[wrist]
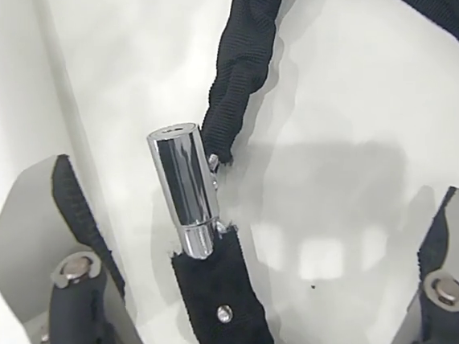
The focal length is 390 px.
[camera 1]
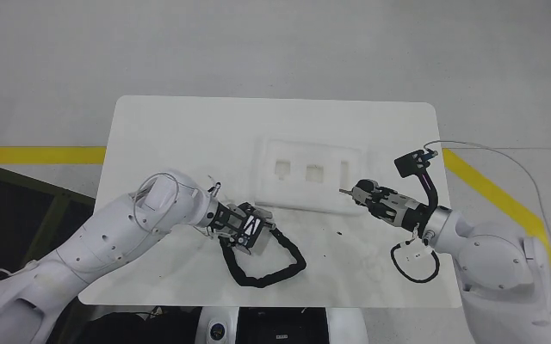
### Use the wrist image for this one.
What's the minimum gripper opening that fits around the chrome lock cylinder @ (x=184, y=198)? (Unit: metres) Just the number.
0.018

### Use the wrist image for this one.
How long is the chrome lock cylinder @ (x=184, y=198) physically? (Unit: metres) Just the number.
0.048

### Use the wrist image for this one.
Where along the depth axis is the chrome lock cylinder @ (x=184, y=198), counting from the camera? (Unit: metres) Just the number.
0.136

